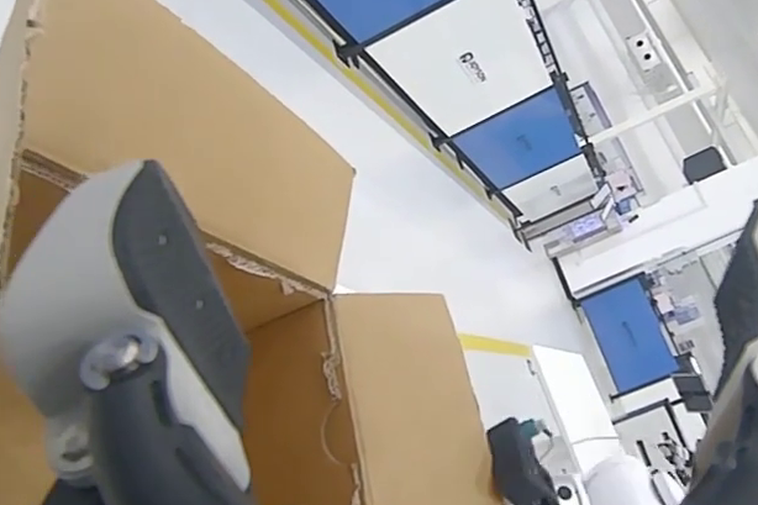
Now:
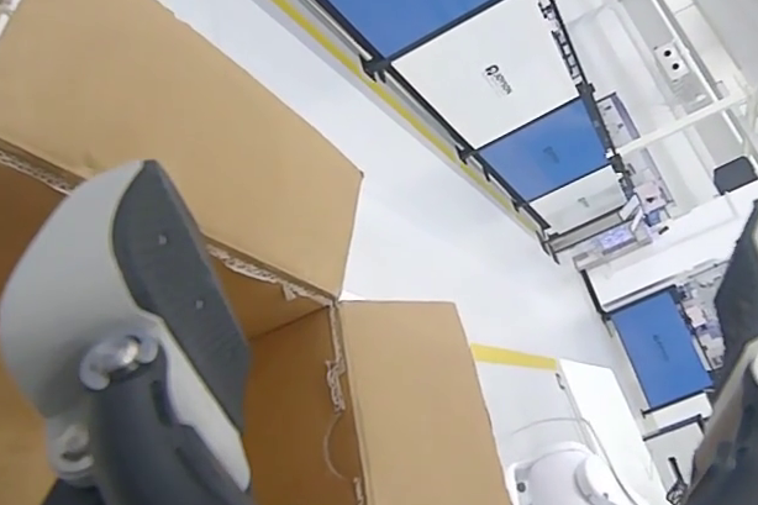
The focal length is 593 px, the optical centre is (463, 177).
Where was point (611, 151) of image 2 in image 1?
[584, 140]
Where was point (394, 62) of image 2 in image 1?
[368, 47]
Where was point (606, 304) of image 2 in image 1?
[577, 291]
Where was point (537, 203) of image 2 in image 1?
[510, 190]
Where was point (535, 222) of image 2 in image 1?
[507, 210]
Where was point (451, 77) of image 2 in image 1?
[425, 63]
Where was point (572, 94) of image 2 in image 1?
[545, 82]
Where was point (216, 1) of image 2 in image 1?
out of view
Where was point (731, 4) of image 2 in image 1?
out of view
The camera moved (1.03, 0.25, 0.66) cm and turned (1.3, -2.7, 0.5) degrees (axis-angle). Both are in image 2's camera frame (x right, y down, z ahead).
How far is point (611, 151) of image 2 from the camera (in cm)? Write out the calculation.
Same point in image 1: (584, 140)
Lens distortion: small
Without the rotation = (584, 140) rotated by (-1.3, 2.7, -0.5) degrees = (613, 152)
Parallax in x = 613 - 611 = 2 px, too small to triangulate
Depth by eye ≈ 527.5 cm
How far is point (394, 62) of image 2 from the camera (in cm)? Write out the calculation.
Same point in image 1: (368, 47)
Lens distortion: small
Without the rotation = (368, 47) rotated by (-1.3, 2.7, -0.5) degrees = (396, 63)
Parallax in x = 396 - 394 = 2 px, too small to triangulate
Depth by eye ≈ 344.1 cm
